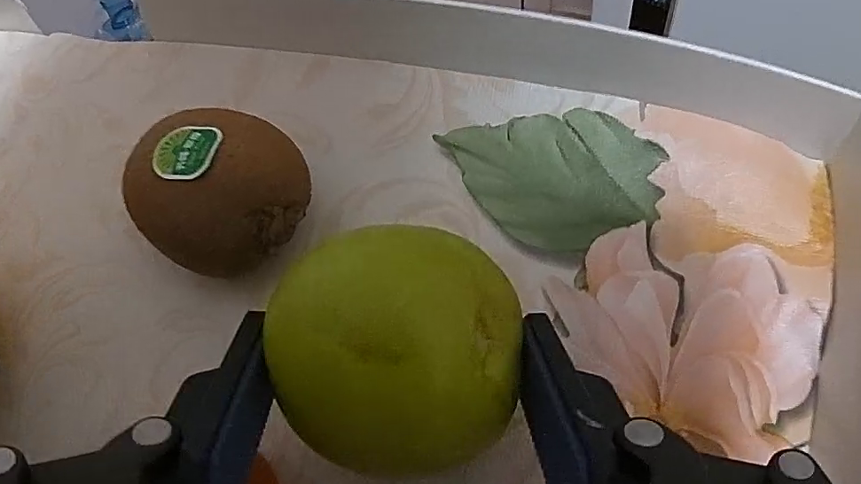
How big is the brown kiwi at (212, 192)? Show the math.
Physical size ≈ 4.7 cm
Edges: (172, 261), (257, 116)
Apparent size = sqrt((257 - 172)^2 + (261 - 116)^2) = 168 px
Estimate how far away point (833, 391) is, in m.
0.096
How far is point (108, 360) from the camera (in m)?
0.148
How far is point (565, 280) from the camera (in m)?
0.140
